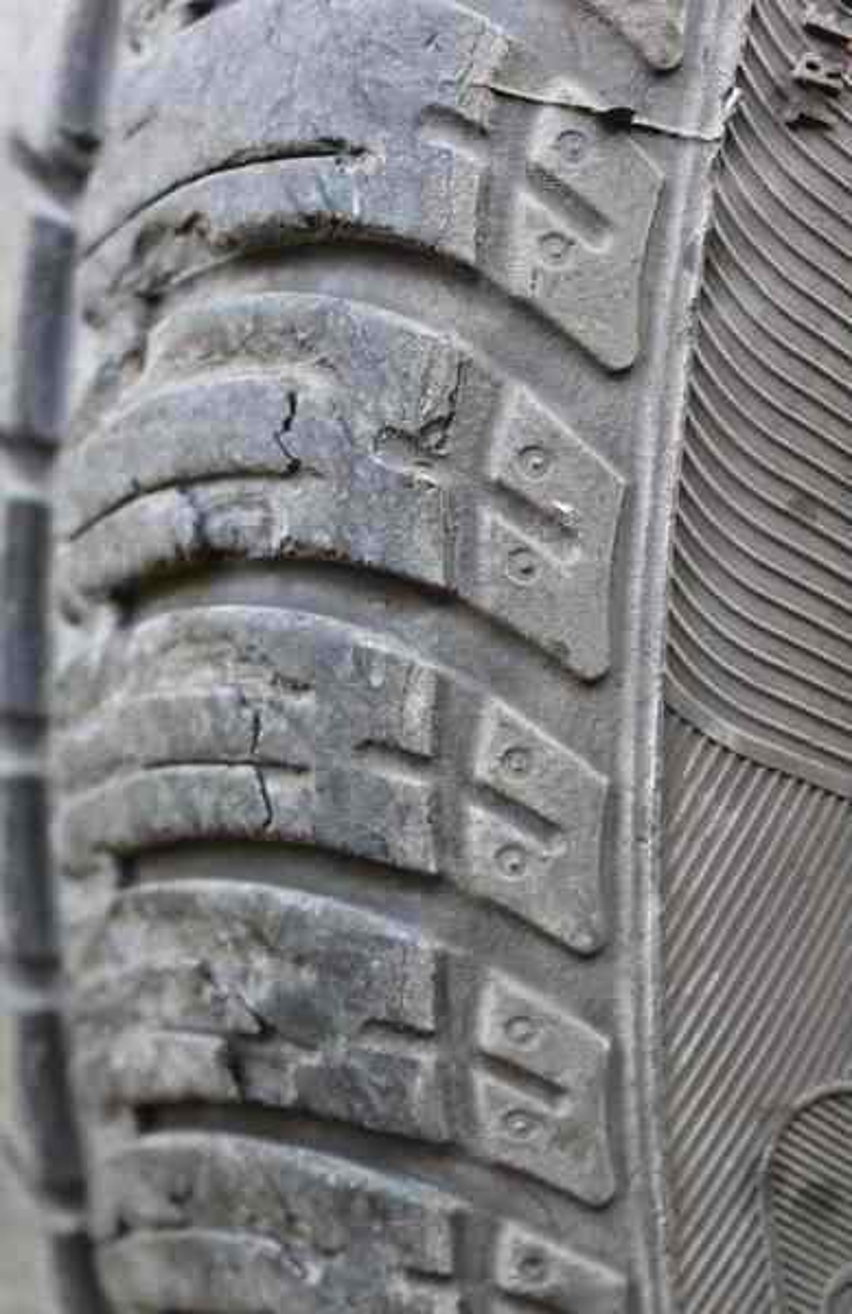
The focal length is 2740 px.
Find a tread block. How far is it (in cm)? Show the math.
Pixel: (347, 469)
Opposite edges: (84, 439), (618, 522)
Apparent span = √((618 − 84)² + (522 − 439)²) = 540 px
Physical span ≈ 7.0 cm
Distance from the camera = focal length × physical span / apparent span = 2740 × 7.0 / 540 = 35.5 cm
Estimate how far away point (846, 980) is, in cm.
36.2
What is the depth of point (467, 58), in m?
0.356
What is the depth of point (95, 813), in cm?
39.4
